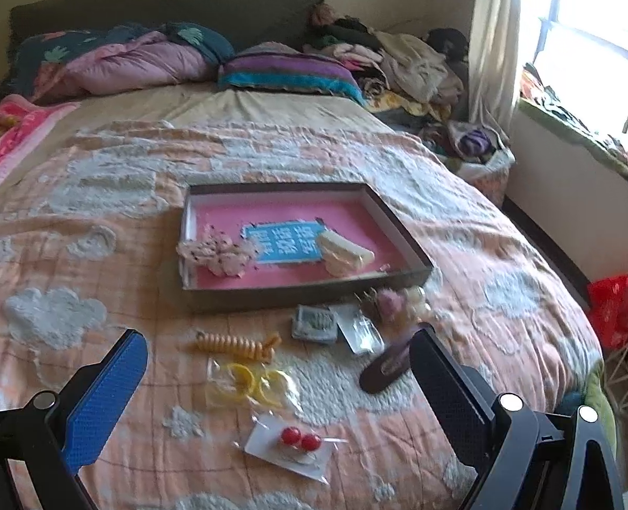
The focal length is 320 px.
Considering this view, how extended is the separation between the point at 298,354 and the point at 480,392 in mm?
256

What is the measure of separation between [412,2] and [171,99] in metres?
2.102

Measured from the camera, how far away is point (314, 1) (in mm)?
1676

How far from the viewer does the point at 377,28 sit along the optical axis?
1.962 m

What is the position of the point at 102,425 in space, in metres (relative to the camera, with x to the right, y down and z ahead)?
(-0.057, 0.048, 0.067)

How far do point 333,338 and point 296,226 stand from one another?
20.4 centimetres

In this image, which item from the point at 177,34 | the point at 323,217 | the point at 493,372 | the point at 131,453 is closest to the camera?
the point at 131,453

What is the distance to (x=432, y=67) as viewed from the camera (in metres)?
1.626

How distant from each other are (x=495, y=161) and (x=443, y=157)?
292mm

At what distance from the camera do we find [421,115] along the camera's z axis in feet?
5.746

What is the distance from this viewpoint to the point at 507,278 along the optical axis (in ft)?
1.551

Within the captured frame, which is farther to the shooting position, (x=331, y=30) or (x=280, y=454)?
(x=331, y=30)

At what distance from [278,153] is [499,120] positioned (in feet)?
5.436

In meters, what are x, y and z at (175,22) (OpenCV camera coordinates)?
(-0.589, -1.049, 1.082)

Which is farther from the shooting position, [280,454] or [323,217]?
[323,217]

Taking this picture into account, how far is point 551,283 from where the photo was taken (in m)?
0.495

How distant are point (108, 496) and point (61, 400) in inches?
8.59

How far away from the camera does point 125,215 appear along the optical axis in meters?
0.428

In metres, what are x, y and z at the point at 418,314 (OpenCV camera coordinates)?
(0.122, 0.068, 0.356)

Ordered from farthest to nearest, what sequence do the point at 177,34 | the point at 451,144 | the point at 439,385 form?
the point at 451,144 → the point at 177,34 → the point at 439,385

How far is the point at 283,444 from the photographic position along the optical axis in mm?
240

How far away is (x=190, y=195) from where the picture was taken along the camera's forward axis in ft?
1.511
